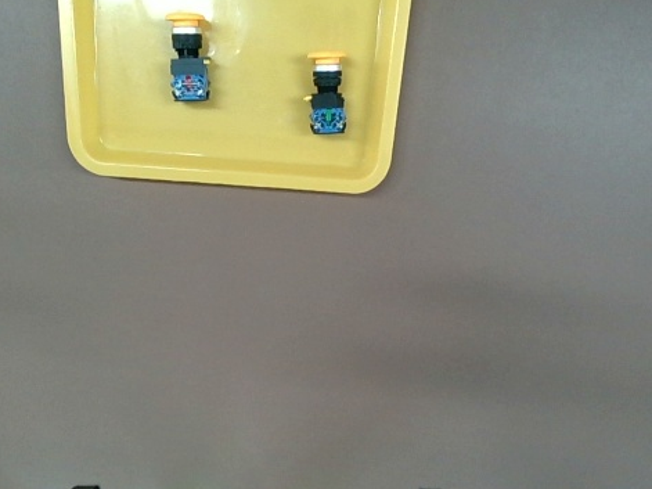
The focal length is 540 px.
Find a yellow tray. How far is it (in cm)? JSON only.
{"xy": [244, 137], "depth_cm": 57.3}
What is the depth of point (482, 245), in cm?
61.3
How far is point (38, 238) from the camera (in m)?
0.61
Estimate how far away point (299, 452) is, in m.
0.71
